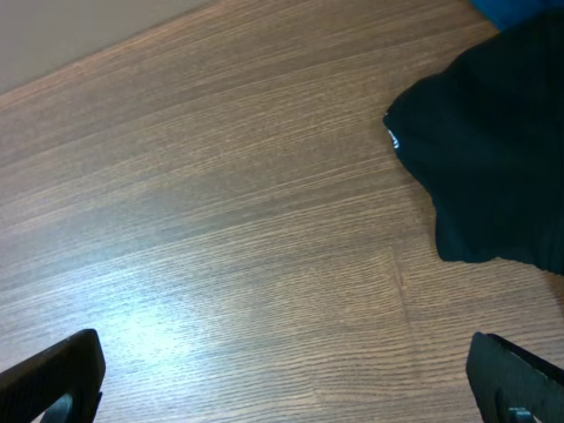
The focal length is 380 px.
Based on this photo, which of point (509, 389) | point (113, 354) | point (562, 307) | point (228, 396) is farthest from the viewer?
point (113, 354)

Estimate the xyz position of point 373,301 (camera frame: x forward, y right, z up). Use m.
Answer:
(0.277, 0.067, -0.066)

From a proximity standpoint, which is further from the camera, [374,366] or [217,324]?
[217,324]

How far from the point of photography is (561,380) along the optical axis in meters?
0.066

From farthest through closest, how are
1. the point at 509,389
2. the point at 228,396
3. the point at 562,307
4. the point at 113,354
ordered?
the point at 113,354
the point at 228,396
the point at 562,307
the point at 509,389

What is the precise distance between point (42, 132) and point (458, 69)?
0.406 meters

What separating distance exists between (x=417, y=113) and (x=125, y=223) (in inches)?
10.54

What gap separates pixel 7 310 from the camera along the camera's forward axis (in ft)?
1.204

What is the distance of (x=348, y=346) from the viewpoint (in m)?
0.274

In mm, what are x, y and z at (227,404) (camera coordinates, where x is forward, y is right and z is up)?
(289, -41, -146)

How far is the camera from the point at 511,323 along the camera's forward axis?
0.815 ft

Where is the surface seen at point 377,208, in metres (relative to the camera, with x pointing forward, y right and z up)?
(0.291, 0.074, 0.002)

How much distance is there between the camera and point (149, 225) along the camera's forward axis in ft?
1.131

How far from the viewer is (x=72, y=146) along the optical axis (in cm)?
39.2

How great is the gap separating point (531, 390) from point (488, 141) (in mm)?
227

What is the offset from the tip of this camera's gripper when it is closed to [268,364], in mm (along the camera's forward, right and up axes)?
(192, -13, -81)

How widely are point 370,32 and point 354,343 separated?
0.847 ft

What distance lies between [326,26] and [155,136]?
188 millimetres

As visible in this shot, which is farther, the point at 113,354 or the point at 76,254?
the point at 76,254

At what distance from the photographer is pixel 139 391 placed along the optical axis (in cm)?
31.1

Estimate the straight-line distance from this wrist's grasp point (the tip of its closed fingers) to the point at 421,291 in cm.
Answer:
20.0

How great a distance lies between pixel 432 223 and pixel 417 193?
26 mm

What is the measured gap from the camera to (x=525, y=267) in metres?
0.253

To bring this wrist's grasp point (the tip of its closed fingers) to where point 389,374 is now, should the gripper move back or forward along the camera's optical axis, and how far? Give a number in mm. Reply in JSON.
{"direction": "forward", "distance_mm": 168}

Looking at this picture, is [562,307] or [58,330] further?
[58,330]

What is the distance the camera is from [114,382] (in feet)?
1.047

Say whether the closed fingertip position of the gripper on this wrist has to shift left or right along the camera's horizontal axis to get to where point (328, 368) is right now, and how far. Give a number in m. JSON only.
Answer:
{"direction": "right", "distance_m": 0.031}
